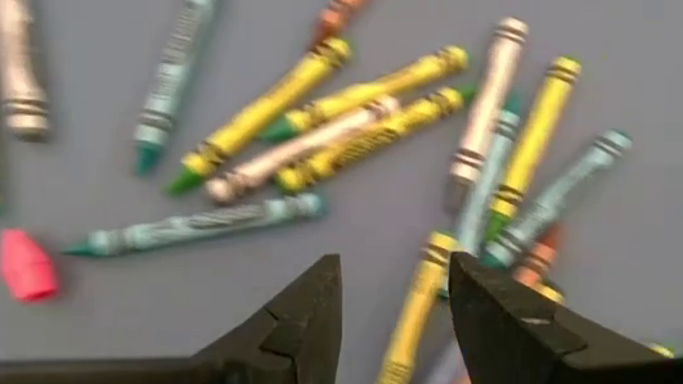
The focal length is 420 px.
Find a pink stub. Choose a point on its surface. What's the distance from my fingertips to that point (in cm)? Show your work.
Where the fingertips would meet: at (395, 278), depth: about 10.9 cm
Pink stub: at (27, 263), depth: about 13.6 cm
Forward = object depth - fingertip depth = 13.6 - 10.9 = 2.7 cm
Right of the fingertips: about -11.7 cm
Down from the fingertips: about 0.0 cm
Distance = sqrt(forward^2 + right^2 + down^2) = sqrt(2.7^2 + (-11.7)^2 + 0.0^2) = 12.0 cm
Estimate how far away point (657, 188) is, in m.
0.175
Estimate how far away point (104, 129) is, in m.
0.158
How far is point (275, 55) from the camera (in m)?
0.172
